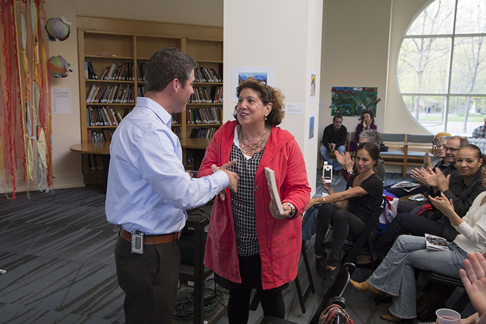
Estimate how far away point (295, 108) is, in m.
3.520
